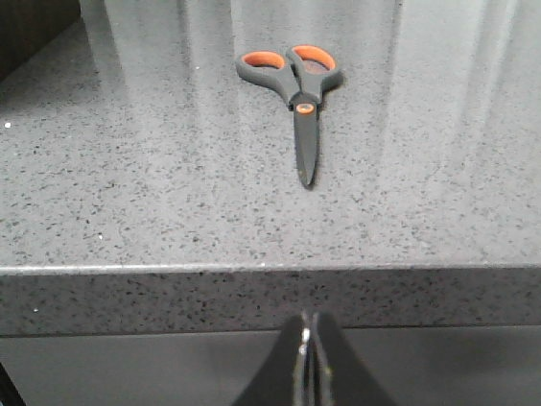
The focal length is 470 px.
(1) Which way, and how far, should the hand shift sideways to be centered on the scissors located at column 299, row 77? Measure in centimeters.
Solution: Left by 0.5 centimeters
(2) in the cam frame, jaws up or down toward the scissors located at column 299, row 77
Solution: Up
(3) What is the forward (approach-axis) distance from the jaw tips to the scissors located at column 299, row 77? Measure in centimeters.
Solution: Approximately 25.8 centimeters
